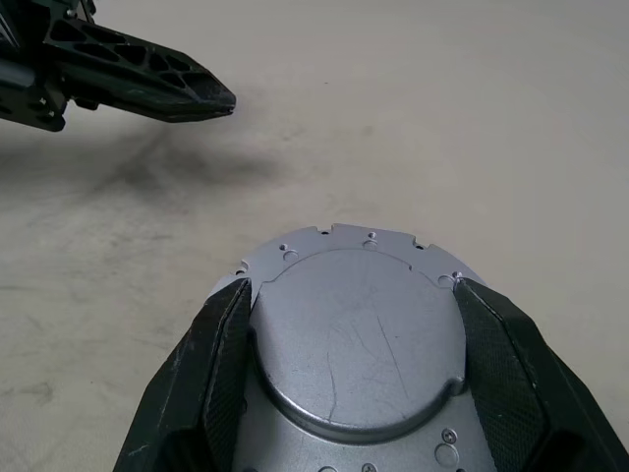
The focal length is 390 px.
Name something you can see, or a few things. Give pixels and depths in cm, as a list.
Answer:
- lid (360, 346): 9.1 cm

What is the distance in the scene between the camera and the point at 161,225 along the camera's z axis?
0.184 meters

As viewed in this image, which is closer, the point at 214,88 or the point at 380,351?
the point at 380,351

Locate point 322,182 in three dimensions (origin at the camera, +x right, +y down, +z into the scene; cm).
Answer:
(0.7, -2.7, 20.2)

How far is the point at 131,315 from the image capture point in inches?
6.02

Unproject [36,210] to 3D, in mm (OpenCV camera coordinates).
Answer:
(-135, -12, 190)

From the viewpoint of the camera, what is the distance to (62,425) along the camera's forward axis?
12.5cm

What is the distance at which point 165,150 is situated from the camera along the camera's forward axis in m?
0.217

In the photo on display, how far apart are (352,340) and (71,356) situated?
0.111 metres

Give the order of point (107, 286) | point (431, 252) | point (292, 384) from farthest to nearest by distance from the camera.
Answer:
point (107, 286) > point (431, 252) > point (292, 384)

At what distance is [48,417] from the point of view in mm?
126

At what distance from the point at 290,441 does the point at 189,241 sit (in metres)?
0.117

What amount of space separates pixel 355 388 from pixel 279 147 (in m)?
0.161

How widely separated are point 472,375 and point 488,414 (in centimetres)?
1.0

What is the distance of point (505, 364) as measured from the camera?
0.074 metres

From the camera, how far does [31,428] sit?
12.4 centimetres

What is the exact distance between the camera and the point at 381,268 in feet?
0.353

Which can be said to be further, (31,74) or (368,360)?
(31,74)
